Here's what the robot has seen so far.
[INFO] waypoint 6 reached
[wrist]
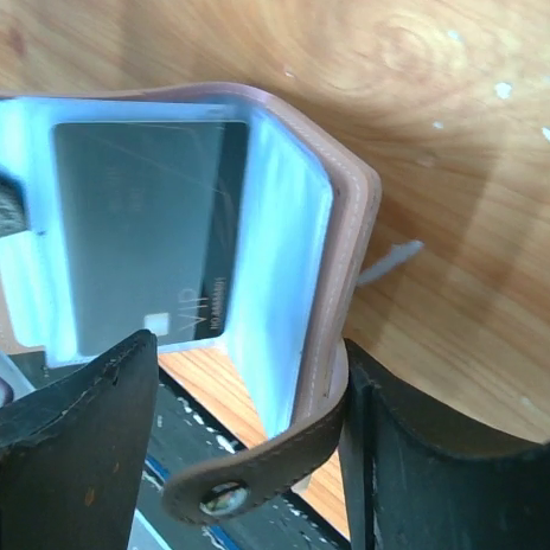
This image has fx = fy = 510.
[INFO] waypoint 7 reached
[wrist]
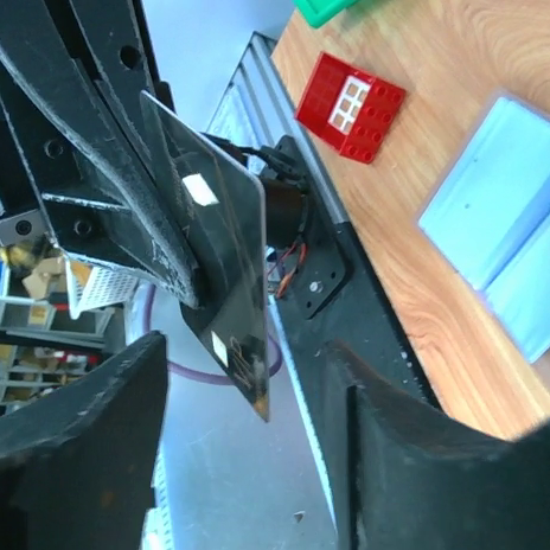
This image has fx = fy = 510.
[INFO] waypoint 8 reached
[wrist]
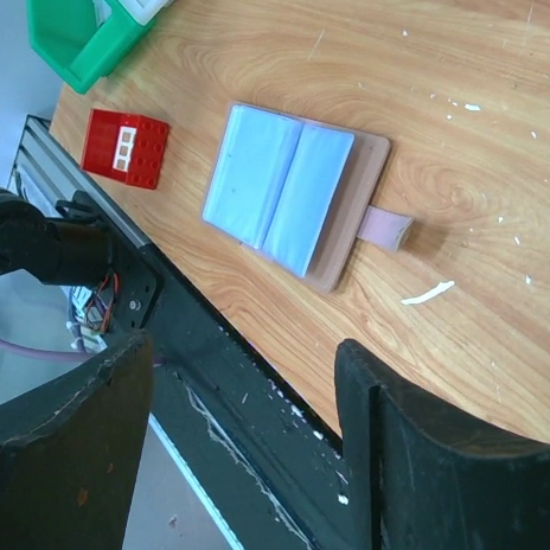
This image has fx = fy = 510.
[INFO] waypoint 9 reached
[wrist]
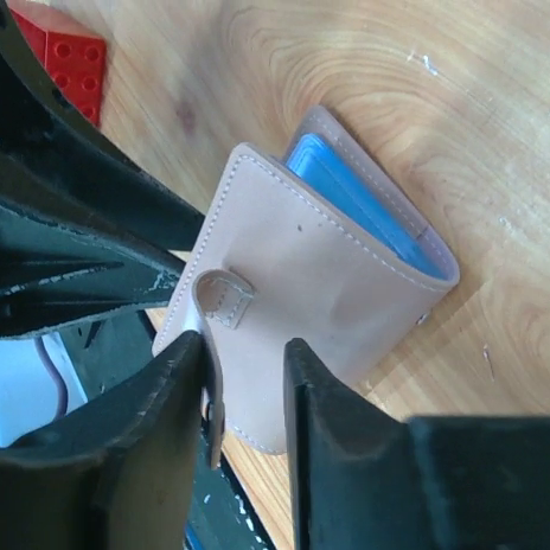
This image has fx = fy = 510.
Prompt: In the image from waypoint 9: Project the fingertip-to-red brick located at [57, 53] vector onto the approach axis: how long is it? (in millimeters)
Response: For the fingertips to be even with the red brick located at [57, 53], the arm must advance 187 mm.

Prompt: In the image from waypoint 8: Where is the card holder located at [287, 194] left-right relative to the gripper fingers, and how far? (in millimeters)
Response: The lateral offset of the card holder located at [287, 194] from the gripper fingertips is 23 mm to the right.

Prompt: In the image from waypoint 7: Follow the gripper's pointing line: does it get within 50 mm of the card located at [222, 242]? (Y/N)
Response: Y.

